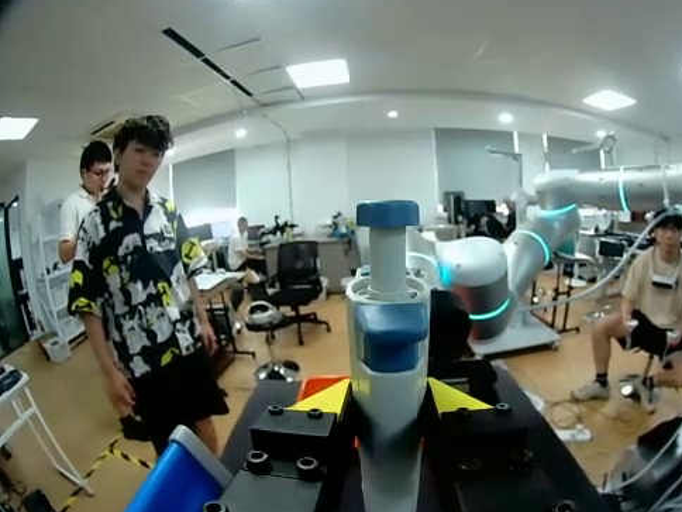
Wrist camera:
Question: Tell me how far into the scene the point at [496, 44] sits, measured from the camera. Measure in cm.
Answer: ~191.4 cm

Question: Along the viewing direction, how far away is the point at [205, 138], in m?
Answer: ~4.196 m

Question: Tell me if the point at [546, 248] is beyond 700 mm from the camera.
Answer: no

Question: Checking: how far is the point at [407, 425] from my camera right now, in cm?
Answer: ~9.6 cm

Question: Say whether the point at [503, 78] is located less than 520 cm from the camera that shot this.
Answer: yes

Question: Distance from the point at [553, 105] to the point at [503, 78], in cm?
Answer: ~126.9 cm

